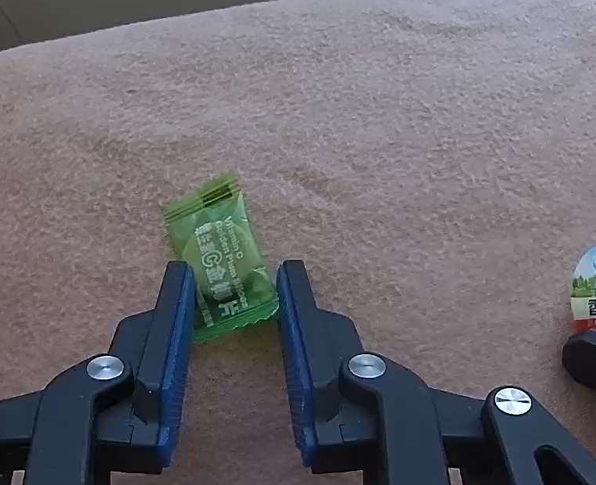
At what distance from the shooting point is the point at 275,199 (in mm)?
145

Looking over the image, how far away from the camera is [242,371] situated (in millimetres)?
121

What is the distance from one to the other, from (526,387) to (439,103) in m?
0.104

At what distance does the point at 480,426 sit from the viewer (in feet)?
0.254

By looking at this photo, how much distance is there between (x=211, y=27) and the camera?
0.603 feet

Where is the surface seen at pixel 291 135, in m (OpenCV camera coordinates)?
(-0.002, -0.035, 0.158)

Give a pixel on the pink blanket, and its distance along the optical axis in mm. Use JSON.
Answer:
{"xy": [401, 118], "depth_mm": 164}

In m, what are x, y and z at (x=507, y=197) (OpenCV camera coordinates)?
(0.070, -0.012, 0.149)

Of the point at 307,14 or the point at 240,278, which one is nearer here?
the point at 240,278

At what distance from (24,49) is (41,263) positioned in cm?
11.0

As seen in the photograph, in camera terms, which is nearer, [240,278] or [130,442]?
[130,442]

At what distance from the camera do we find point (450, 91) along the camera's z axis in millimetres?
172

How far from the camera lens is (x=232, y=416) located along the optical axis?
11.5 cm

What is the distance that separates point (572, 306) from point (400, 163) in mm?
73

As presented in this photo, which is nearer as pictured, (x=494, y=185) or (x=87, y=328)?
(x=87, y=328)

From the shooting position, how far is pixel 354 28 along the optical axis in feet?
0.611

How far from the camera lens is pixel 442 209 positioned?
0.482 ft

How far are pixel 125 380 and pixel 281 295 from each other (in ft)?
0.148

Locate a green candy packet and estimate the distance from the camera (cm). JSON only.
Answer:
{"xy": [218, 259], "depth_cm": 12.6}
